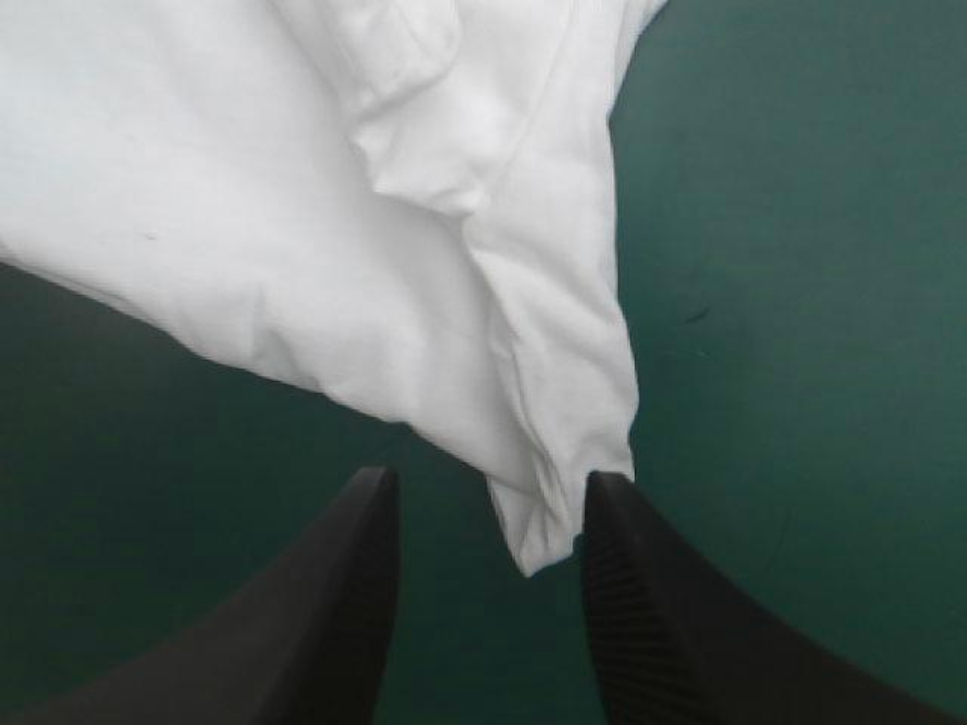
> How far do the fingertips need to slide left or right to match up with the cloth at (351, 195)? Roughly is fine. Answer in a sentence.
To line the gripper up with the cloth, it needs to move 39 mm left.
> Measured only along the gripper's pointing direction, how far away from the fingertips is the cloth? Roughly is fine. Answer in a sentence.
Measured along the approach axis, the fingertips are short of the cloth by 108 mm.
